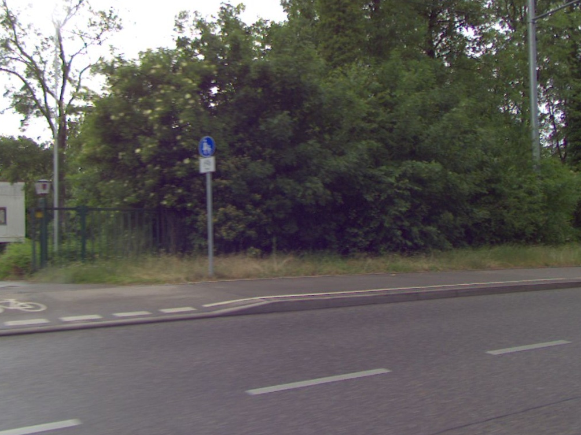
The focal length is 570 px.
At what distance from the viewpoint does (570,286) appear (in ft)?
39.7

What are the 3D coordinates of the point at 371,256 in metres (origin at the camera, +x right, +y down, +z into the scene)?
(2.02, 0.97, 15.06)

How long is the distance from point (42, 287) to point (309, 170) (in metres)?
7.94

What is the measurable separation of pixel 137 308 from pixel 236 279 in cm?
353

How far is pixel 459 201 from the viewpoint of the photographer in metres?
19.2

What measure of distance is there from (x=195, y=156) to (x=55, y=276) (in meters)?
4.55

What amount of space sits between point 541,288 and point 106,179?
41.0 feet

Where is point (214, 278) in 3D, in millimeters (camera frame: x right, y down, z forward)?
(-1487, 1151, 11005)

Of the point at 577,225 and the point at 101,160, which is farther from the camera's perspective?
the point at 577,225

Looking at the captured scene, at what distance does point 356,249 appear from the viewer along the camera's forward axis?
55.5 feet

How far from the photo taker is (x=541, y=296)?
10667 millimetres

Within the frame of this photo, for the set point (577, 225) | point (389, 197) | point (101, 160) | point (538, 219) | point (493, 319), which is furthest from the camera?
point (577, 225)

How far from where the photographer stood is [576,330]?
7658 mm

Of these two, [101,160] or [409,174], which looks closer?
[101,160]

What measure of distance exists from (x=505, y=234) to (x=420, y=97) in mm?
5388

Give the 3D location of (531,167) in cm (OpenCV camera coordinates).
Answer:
(864, -176, 2203)

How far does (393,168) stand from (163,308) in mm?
10660

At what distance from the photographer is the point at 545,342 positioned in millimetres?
6932

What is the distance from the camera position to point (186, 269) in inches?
461

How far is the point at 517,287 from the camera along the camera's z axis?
37.6 ft

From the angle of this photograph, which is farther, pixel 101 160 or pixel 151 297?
pixel 101 160

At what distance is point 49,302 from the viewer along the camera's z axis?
7.82 m

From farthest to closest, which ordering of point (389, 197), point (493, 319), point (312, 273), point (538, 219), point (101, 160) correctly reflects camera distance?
point (538, 219)
point (389, 197)
point (101, 160)
point (312, 273)
point (493, 319)
